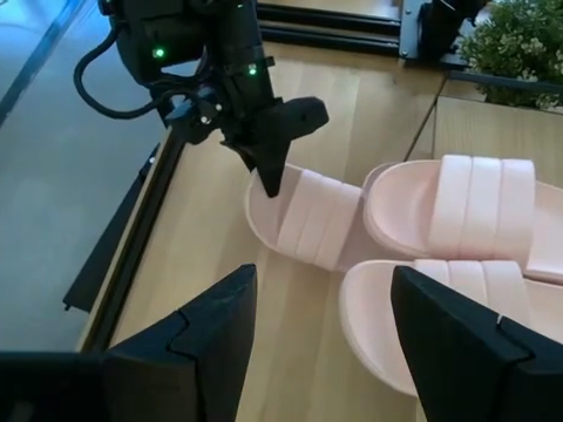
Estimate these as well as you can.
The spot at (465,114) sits 38.8 centimeters from the camera.
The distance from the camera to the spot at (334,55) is 64.9 centimeters.
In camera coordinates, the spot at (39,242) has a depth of 143.4 centimeters.
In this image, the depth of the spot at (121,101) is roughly 174.4 centimeters.
